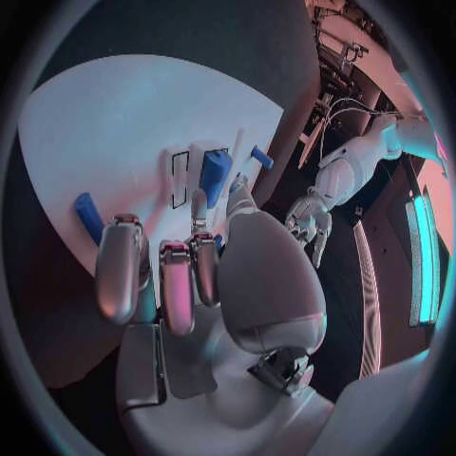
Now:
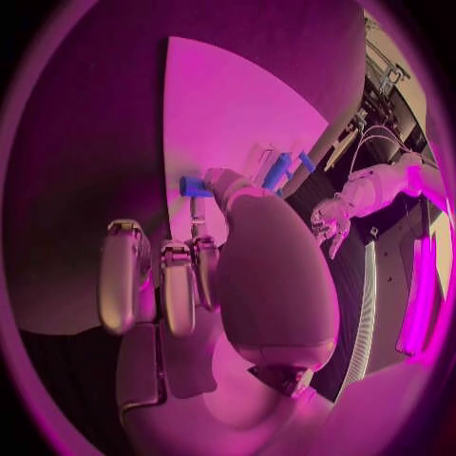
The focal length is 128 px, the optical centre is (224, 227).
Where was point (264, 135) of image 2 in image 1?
[170, 141]
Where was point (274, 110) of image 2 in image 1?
[169, 102]
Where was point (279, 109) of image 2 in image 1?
[181, 98]
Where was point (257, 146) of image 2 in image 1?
[166, 160]
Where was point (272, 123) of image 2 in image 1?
[175, 120]
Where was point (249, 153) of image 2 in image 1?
[155, 173]
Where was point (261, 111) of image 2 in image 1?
[144, 111]
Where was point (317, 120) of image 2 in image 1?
[265, 105]
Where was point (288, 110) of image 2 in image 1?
[200, 95]
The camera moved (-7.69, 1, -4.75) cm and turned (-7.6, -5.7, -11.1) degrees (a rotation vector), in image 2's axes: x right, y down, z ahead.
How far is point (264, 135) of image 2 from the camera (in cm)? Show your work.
In image 1: (170, 141)
Lens distortion: too large to triangulate
Depth by eye ≈ 14.3 cm
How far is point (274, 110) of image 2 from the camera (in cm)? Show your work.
In image 1: (169, 102)
Lens distortion: too large to triangulate
Depth by eye ≈ 11.8 cm
